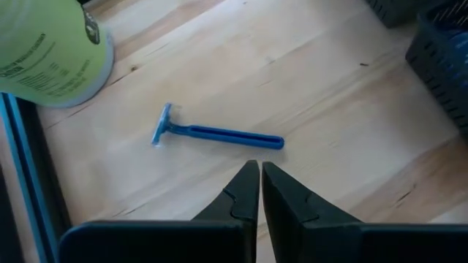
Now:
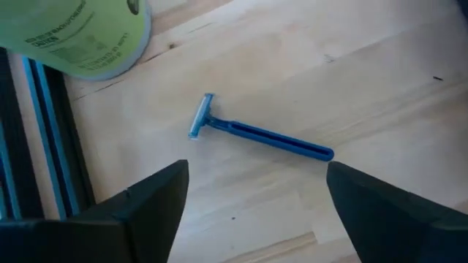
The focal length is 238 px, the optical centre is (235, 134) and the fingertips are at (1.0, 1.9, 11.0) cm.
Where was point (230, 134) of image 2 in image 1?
[191, 137]
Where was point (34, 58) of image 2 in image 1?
[5, 91]
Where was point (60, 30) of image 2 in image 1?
[24, 59]
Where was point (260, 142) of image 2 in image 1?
[220, 141]
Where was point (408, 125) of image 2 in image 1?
[344, 108]
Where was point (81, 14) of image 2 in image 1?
[42, 44]
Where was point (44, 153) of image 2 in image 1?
[19, 182]
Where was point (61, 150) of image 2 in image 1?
[34, 176]
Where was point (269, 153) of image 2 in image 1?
[229, 149]
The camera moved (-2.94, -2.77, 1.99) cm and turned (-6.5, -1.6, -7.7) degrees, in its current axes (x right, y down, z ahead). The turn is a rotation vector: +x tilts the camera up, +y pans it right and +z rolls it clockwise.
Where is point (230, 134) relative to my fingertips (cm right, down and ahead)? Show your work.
Match in image 1: (191, 137)
Lens distortion: small
Corrected for the turn = (191, 137) rotated by (6.5, 1.6, 7.7) degrees = (199, 105)
Parallax in x = 199 - 230 = -31 px
Pixels from centre = 199 - 235 = -36 px
Depth = (focal length · move right - pixels from centre · move ahead) / parallax = (238 · (-2.94) - (-36) · 1.99) / (-31) = (-699.72 - (-71.64)) / (-31) = -628.08 / (-31) = 20.3 cm
Right of the camera = (x - centre x) · depth / focal length = (230 - 235) · 20.3 / 238 = -0.4 cm
Down from the camera = (y - centre y) · depth / focal length = (134 - 134) · 20.3 / 238 = 0.0 cm
Offset = (right, down, depth) - fingertips = (-0.4, 0.0, 20.3) - (1.0, 1.9, 11.0) = (-1.4, -1.9, 9.3) cm
Would closing now pinch that exact spot? no
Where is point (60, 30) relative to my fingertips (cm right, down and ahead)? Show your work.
Match in image 1: (24, 59)
Lens distortion: small
Corrected for the turn = (24, 59) rotated by (6.5, 1.6, 7.7) degrees = (39, 2)
Parallax in y = 2 - 30 = -28 px
Pixels from centre = 2 - 134 = -132 px
Depth = (focal length · move down - pixels from centre · move ahead) / parallax = (238 · (-2.77) - (-132) · 1.99) / (-28) = (-659.26 - (-262.68)) / (-28) = -396.58 / (-28) = 14.2 cm
Right of the camera ≈ -10.6 cm
Down from the camera ≈ -6.3 cm
Offset = (right, down, depth) - fingertips = (-10.6, -6.3, 14.2) - (1.0, 1.9, 11.0) = (-11.6, -8.2, 3.2) cm
Would closing now pinch that exact spot? no
